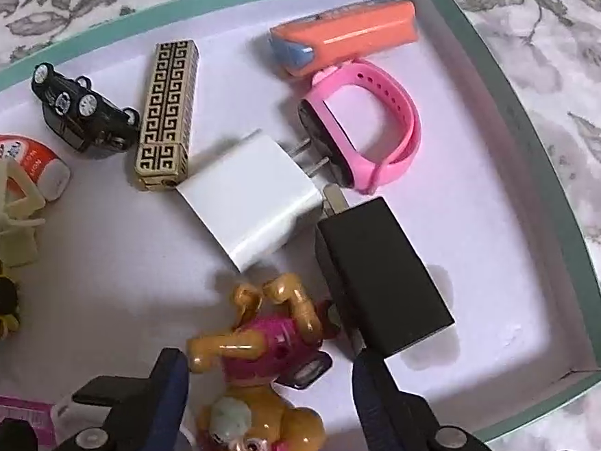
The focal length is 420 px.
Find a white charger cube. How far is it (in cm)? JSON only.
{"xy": [251, 196], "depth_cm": 15.2}
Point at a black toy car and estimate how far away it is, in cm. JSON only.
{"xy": [80, 115], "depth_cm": 16.6}
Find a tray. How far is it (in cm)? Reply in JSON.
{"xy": [129, 276], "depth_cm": 17.6}
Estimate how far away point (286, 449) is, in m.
0.120
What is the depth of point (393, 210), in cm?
17.5
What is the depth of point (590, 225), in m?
0.167
